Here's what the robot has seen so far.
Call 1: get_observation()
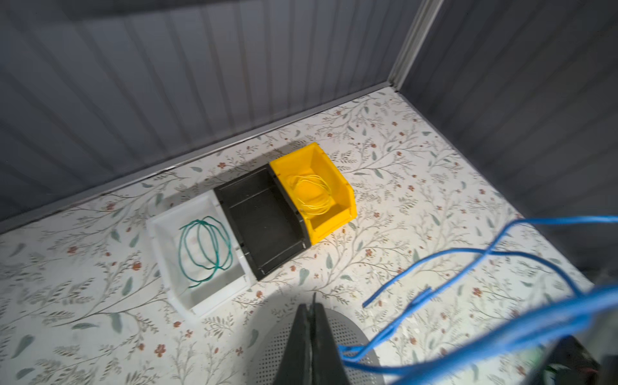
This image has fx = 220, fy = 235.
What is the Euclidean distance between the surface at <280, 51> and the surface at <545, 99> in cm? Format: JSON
{"estimate_cm": 60.4}

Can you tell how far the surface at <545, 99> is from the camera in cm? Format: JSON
{"estimate_cm": 48.7}

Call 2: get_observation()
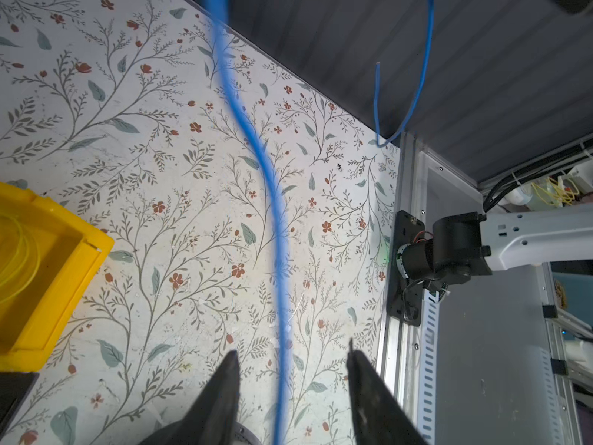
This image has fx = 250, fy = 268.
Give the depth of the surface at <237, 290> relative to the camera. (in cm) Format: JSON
{"estimate_cm": 33.1}

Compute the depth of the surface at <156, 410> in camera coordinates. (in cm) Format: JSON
{"estimate_cm": 26.2}

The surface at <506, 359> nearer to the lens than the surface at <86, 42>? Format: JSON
{"estimate": false}

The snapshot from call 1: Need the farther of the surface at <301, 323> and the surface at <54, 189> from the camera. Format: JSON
{"estimate": "surface at <54, 189>"}

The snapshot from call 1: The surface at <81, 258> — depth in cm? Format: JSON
{"estimate_cm": 41.0}

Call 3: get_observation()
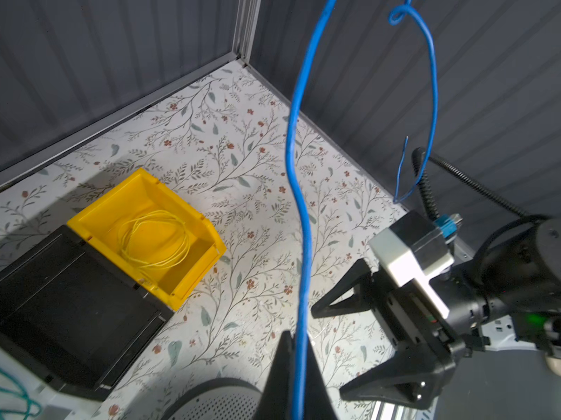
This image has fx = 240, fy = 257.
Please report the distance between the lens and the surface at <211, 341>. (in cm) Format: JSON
{"estimate_cm": 39.8}

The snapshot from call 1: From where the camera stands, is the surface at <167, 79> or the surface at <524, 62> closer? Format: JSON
{"estimate": "surface at <167, 79>"}

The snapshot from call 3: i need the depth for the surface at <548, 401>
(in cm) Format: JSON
{"estimate_cm": 55.6}

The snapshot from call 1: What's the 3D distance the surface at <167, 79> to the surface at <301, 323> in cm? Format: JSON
{"estimate_cm": 49.3}

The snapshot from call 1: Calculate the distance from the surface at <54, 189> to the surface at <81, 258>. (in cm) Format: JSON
{"estimate_cm": 16.8}

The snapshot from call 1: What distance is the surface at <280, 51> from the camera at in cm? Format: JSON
{"estimate_cm": 49.0}

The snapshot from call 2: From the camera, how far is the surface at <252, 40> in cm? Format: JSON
{"estimate_cm": 52.9}

